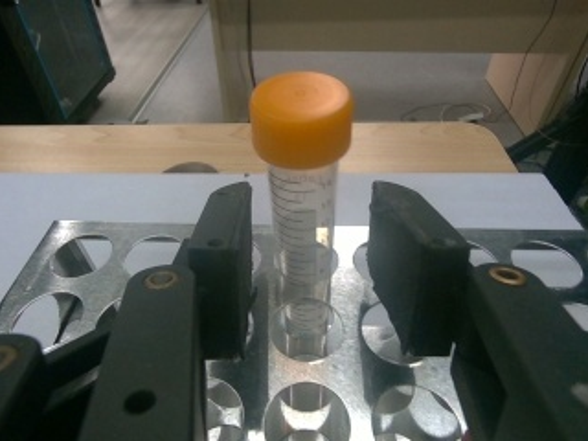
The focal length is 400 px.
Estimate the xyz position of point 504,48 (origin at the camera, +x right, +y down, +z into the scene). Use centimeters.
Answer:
(65.9, -54.0, 126.5)

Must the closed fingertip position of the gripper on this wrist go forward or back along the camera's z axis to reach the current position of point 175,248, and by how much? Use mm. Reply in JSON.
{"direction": "forward", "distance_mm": 111}

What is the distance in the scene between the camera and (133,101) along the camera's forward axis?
1.808 metres

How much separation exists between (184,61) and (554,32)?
1.688m

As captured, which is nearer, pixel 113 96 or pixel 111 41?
pixel 113 96

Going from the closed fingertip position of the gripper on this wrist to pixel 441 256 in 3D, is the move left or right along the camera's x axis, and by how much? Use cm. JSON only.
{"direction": "right", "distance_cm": 2.2}

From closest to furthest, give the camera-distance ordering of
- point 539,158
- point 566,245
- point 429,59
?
point 566,245 → point 539,158 → point 429,59

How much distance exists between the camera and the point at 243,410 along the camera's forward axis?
78mm

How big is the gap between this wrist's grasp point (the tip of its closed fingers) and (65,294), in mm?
73

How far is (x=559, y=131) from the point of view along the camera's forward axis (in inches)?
44.43

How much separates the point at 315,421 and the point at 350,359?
0.060ft

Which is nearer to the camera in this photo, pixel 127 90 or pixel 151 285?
pixel 151 285

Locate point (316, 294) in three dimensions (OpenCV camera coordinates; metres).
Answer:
(0.006, 0.021, 0.111)

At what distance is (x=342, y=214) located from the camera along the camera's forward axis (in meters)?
0.243

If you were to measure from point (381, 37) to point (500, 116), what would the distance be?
0.713 meters

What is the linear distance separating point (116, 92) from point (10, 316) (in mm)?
2038

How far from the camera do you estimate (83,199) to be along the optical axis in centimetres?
25.6

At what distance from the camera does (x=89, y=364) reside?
0.066m

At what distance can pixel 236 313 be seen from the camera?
80 millimetres

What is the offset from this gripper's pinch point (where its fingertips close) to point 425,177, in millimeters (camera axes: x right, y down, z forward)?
(82, -35, 156)

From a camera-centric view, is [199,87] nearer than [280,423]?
No

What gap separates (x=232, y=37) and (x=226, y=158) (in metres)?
1.156

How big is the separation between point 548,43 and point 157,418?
1.542 meters

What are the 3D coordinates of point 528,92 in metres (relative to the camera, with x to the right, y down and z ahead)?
(0.868, -0.474, 1.499)

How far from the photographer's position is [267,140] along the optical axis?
79mm

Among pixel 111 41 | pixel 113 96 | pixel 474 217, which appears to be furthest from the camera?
pixel 111 41

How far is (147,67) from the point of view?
209.6 cm
